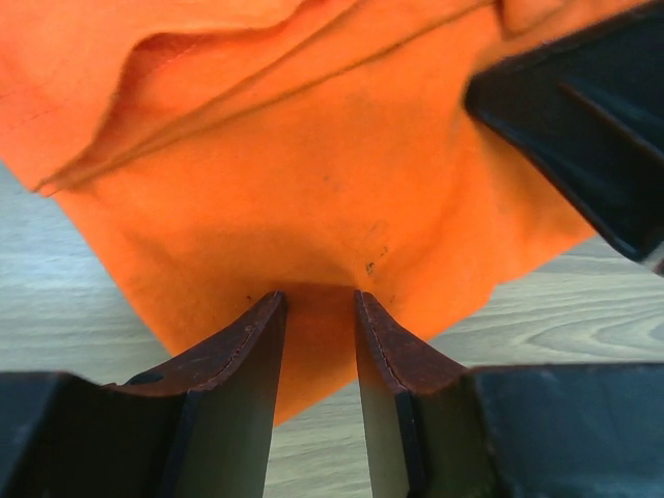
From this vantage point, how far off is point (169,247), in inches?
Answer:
~5.1 in
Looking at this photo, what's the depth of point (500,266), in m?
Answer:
~0.172 m
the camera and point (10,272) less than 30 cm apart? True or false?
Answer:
true
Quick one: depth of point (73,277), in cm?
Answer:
~12.9 cm
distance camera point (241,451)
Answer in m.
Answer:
~0.088 m
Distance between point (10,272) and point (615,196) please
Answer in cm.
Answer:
~17.6 cm
